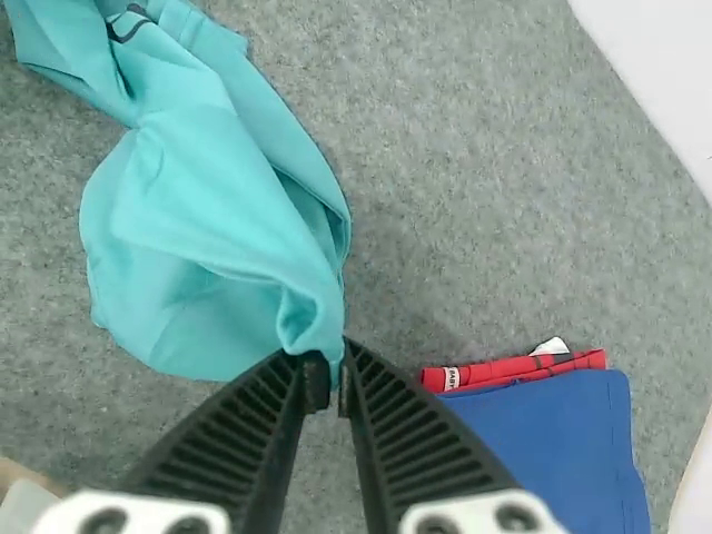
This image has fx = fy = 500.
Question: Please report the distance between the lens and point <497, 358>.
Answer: 39.0 cm.

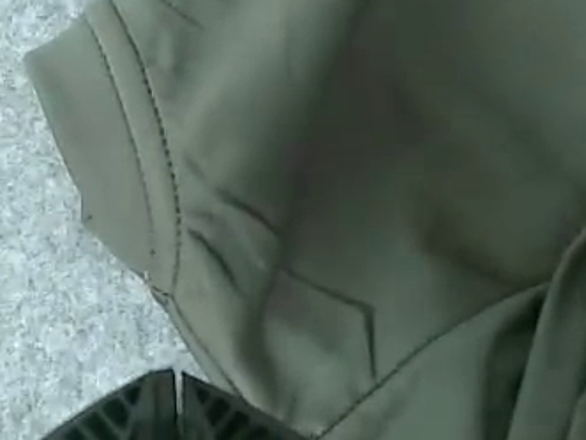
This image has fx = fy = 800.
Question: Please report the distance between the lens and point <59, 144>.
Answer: 21.3 cm.

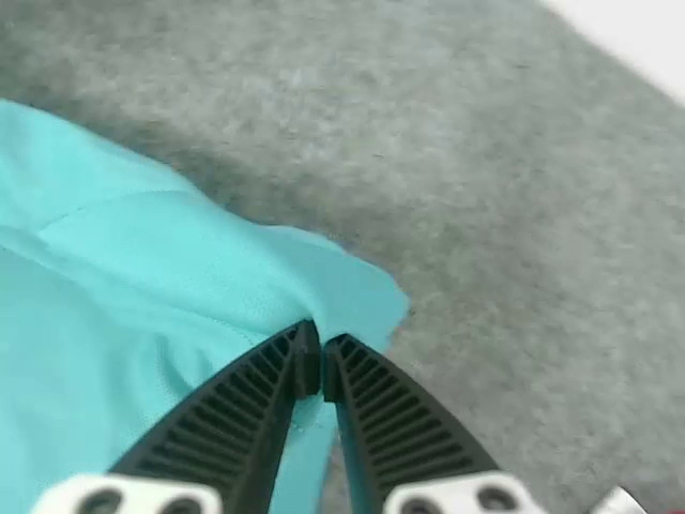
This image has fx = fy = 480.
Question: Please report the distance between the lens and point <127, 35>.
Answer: 22.5 cm.

